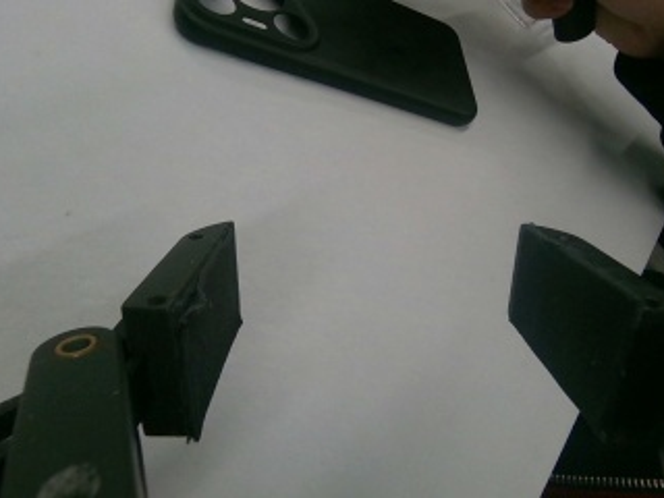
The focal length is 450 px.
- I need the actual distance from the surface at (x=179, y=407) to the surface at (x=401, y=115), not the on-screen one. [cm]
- 20.1 cm
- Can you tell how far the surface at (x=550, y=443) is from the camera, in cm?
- It's about 18.9 cm away.
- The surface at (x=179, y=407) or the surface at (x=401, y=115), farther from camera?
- The surface at (x=401, y=115) is farther.
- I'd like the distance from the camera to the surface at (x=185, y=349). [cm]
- I'd estimate 7.2 cm.
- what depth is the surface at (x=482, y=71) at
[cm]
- 29.2 cm.
